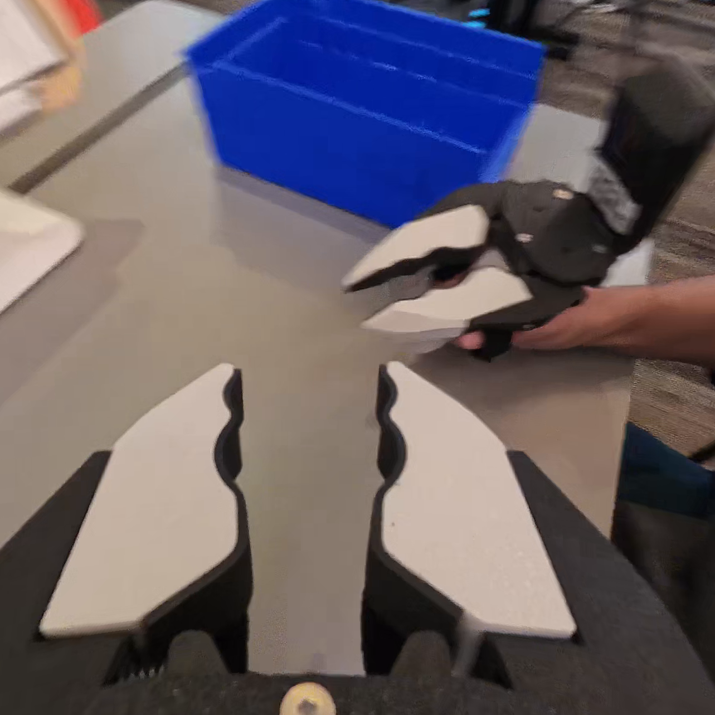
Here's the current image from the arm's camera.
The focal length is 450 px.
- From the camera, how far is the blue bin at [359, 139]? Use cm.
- 40.1 cm.
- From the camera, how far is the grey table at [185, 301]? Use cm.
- 37.7 cm.
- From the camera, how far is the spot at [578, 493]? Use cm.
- 32.2 cm.
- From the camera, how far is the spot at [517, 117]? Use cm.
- 50.8 cm.
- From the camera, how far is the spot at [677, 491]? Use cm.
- 47.0 cm.
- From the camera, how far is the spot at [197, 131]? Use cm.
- 52.7 cm.
